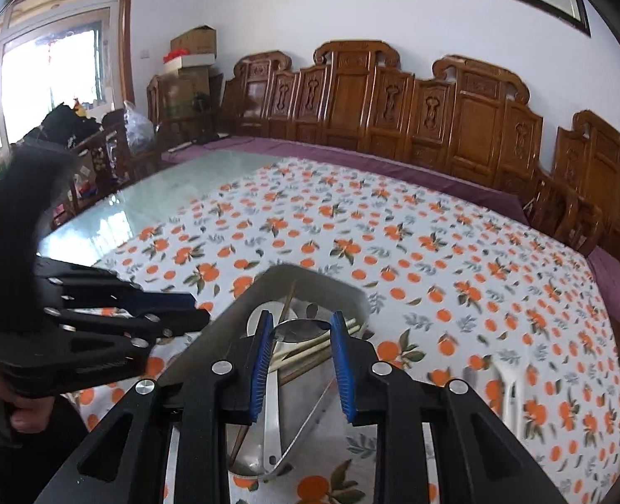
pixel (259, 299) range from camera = 28.0 cm
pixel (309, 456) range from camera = 16.8 cm
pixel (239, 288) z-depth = 33.3 cm
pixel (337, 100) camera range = 127.5 cm
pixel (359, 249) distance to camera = 40.5 cm
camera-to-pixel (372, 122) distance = 121.6 cm
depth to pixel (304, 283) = 29.4 cm
